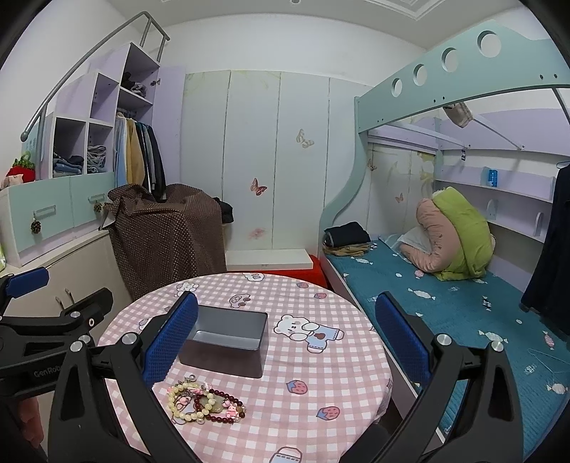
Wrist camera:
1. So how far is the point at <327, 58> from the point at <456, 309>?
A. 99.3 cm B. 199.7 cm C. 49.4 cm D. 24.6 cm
B
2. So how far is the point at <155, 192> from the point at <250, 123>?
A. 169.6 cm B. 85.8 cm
B
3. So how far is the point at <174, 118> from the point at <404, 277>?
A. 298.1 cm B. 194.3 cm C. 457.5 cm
B
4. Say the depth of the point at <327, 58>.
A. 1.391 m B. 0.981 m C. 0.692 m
A
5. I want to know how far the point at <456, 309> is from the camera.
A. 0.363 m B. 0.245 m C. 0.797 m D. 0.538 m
C
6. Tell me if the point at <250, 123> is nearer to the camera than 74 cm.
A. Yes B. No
B
